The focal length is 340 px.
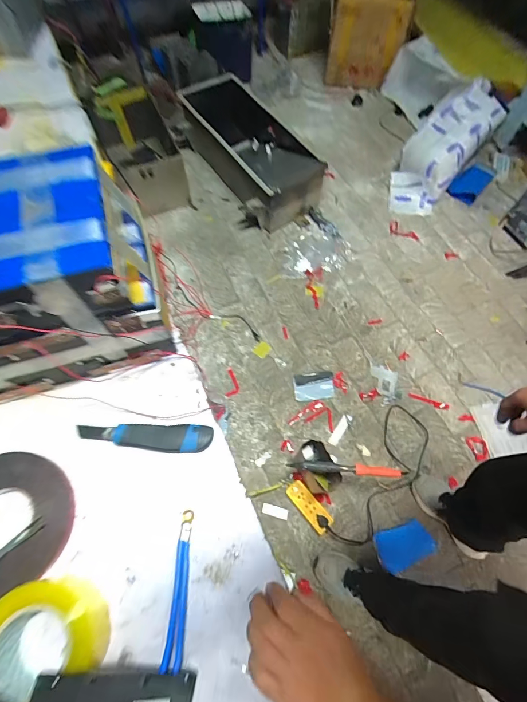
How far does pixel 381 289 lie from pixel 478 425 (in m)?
0.649

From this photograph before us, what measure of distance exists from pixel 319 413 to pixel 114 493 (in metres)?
0.892

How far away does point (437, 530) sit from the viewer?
1082 mm

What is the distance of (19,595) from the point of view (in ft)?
1.265

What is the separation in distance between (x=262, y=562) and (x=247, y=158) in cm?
196.8

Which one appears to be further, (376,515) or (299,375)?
(299,375)

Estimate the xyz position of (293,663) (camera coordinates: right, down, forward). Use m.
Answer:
(0.032, 0.333, 0.367)

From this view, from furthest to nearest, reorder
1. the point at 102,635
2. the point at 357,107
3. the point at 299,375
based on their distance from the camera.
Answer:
1. the point at 357,107
2. the point at 299,375
3. the point at 102,635

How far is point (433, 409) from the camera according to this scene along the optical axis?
4.194 feet

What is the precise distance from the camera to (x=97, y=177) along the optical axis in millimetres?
413

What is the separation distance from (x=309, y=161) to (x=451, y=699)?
194.4 centimetres

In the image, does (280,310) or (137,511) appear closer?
(137,511)

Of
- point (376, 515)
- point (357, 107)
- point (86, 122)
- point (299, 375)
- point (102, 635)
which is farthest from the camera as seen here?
point (357, 107)

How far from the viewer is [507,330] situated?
140.9 cm

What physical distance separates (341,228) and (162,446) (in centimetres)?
146.2

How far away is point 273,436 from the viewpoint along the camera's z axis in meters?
1.234

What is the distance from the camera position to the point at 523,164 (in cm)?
181.4

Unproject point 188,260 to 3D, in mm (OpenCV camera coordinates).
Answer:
(-342, -412, 1562)

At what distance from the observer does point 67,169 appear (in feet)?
1.309

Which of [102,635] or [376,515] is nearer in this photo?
[102,635]

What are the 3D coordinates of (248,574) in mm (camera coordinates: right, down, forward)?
(-19, 287, 443)

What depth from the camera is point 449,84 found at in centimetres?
177.6

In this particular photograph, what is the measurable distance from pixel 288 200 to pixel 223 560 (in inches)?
57.67
